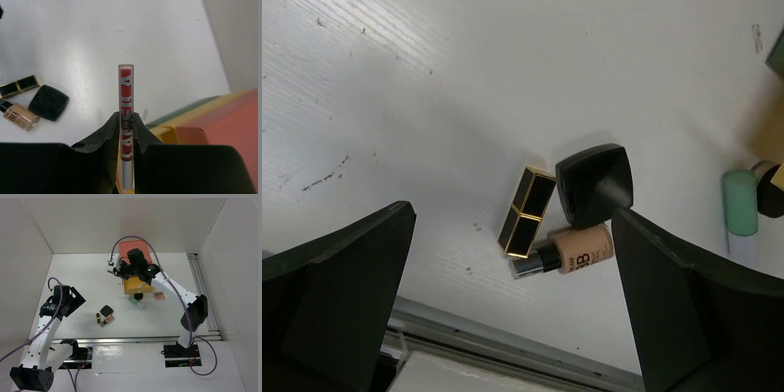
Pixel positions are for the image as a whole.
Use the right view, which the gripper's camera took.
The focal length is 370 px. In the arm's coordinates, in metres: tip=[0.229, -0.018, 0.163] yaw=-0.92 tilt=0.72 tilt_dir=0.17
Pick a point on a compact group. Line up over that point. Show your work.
Compact group: at (594, 185)
Spot straight below the gripper: (444, 142)
Offset right in the picture ≈ 0.126 m
Offset up in the picture ≈ -0.043 m
Picture right, in the arm's axes = (cos(yaw), sin(yaw)) = (cos(-0.92), sin(-0.92)) = (0.606, -0.796)
Picture up, in the arm's axes = (-sin(yaw), cos(yaw)) = (0.796, 0.606)
Move = offset right * picture right + offset up * picture up = 0.126 * (0.606, -0.796) + (-0.043) * (0.796, 0.606) = (0.042, -0.126) m
Target = tip + move = (0.229, -0.018) + (0.042, -0.126) = (0.271, -0.144) m
Distance to move = sqrt(0.042^2 + (-0.126)^2) = 0.133 m
Lined up already (within 0.02 m)? 0.133 >= 0.02, so no
